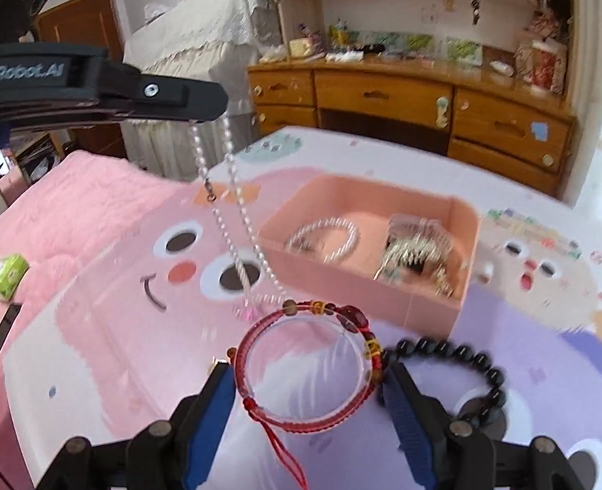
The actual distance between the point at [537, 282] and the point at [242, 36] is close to 142.0 centimetres.
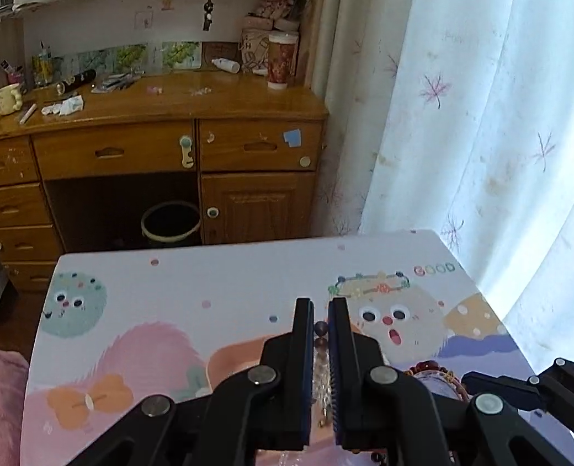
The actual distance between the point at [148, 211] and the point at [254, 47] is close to 74.0 centimetres.
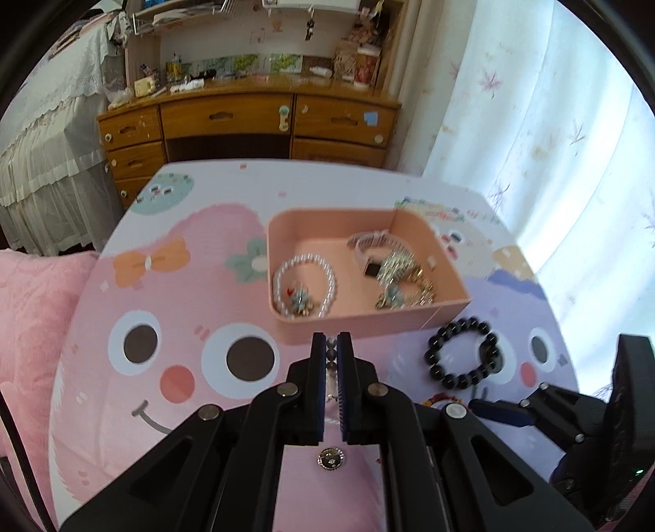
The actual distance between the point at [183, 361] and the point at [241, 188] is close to 26.1 centimetres.
